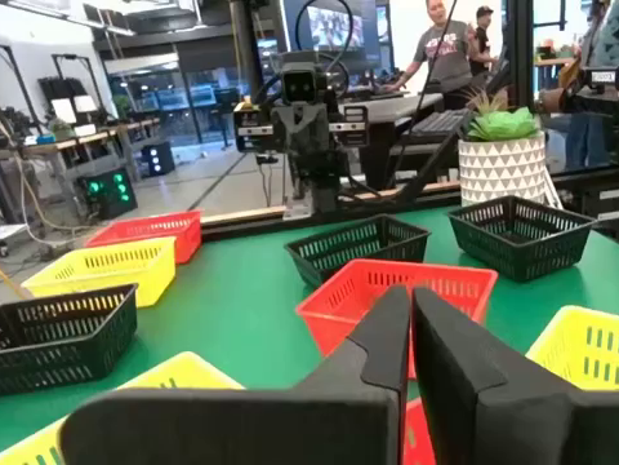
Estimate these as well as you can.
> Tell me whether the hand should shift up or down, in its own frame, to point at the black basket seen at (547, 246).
Down.
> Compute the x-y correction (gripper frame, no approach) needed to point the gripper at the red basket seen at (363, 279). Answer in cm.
1.7 centimeters left / 13.7 centimeters down.
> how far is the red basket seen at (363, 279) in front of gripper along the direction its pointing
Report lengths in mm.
302 millimeters.
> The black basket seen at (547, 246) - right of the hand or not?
Yes.
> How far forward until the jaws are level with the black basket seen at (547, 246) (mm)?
329 millimeters.
